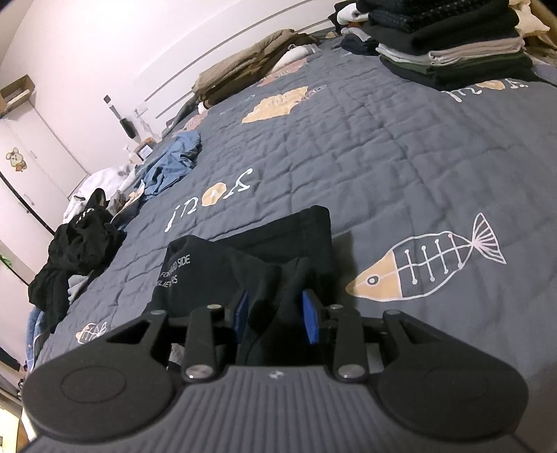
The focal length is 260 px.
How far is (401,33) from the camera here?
1.006 feet

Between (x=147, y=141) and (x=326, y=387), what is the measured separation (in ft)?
7.22

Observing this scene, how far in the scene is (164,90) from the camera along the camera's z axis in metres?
1.49

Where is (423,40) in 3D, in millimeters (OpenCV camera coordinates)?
(236, -307, 274)

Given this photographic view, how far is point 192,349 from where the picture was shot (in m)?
0.06

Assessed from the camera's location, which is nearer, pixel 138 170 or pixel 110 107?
pixel 138 170

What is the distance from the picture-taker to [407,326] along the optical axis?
7.4 cm

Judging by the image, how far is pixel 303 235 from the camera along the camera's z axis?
208mm

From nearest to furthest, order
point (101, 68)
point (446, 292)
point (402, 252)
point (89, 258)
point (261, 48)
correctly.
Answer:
1. point (446, 292)
2. point (402, 252)
3. point (89, 258)
4. point (261, 48)
5. point (101, 68)

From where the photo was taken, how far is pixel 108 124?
173.5cm

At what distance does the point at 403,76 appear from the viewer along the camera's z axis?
422 millimetres

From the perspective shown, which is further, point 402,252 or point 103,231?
point 103,231

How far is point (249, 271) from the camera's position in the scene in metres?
0.18

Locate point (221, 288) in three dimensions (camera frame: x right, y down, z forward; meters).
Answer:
(-0.041, 0.042, 0.191)

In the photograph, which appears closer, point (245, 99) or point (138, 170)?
point (245, 99)

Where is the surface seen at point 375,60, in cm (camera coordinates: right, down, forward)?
(29.1, -50.5, 58.7)

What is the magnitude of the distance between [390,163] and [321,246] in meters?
0.16

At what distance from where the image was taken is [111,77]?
1.43m

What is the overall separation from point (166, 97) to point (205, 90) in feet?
1.80

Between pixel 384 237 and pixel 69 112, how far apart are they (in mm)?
2691

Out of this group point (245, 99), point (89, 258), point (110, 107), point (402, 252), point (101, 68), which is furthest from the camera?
point (110, 107)

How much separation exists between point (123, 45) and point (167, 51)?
41.1 centimetres

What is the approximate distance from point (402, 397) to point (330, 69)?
910 mm
